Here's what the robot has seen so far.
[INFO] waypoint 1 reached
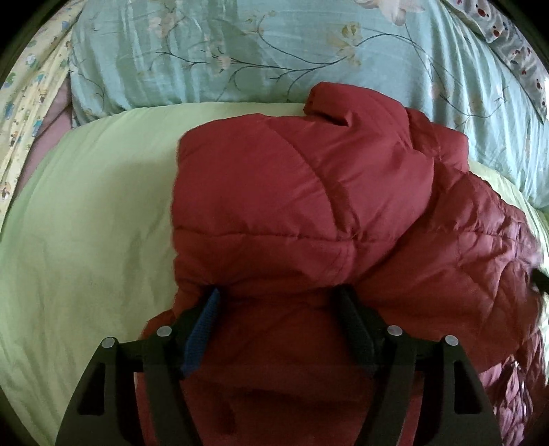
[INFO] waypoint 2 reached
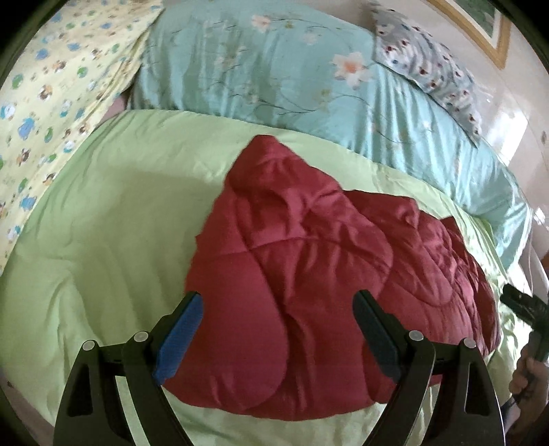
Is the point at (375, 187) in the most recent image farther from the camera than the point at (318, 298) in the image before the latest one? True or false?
true
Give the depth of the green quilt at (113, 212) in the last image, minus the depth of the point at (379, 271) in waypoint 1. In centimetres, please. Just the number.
16.4
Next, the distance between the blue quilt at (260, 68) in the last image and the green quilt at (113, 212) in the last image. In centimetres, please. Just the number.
47.6
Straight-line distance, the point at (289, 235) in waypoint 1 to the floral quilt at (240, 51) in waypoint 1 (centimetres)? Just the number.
28.9
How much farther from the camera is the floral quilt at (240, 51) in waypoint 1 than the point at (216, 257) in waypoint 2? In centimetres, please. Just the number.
4.1
